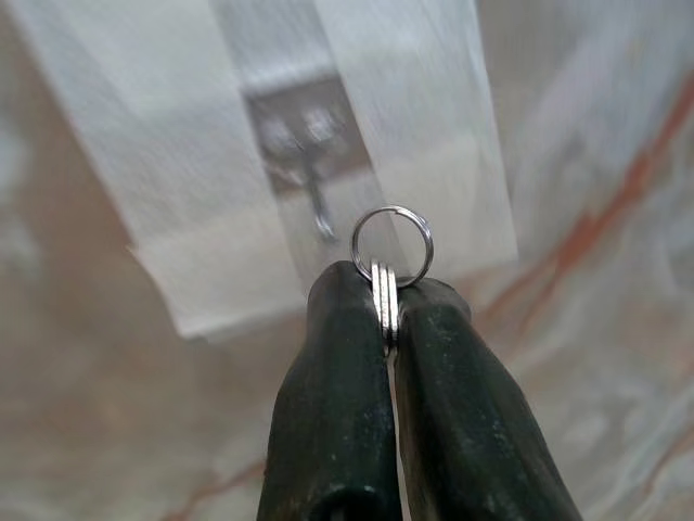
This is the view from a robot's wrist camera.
Operator: does the spot at pixel x=557, y=330 sit closer to the lens than the spot at pixel x=181, y=369 does
A. Yes
B. No
Robot: B
Operator: In this picture, how far from the camera is the spot at pixel x=97, y=76?
A. 0.156 metres
B. 0.086 metres
C. 0.281 metres
D. 0.048 metres
Robot: B
Operator: Between the spot at pixel x=547, y=262 and the spot at pixel x=117, y=322, which is further from where the shot was taken?
A. the spot at pixel x=117, y=322
B. the spot at pixel x=547, y=262
Robot: B
Operator: Report the depth value at the spot at pixel x=669, y=475.
A. 0.257 metres
B. 0.154 metres
C. 0.093 metres
D. 0.056 metres
Robot: A
